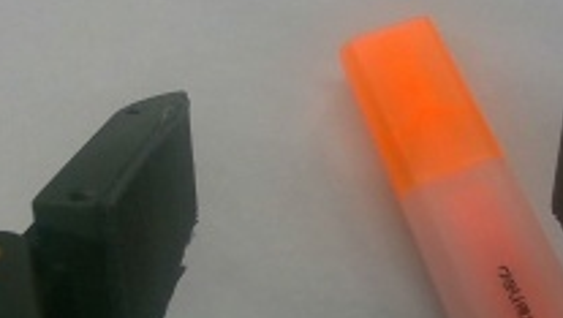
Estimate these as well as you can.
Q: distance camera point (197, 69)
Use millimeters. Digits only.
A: 157
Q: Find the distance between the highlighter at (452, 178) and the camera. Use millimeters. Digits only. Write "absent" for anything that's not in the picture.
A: 121
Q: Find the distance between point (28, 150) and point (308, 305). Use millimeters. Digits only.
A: 81
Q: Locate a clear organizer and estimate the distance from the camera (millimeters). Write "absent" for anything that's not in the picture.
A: absent
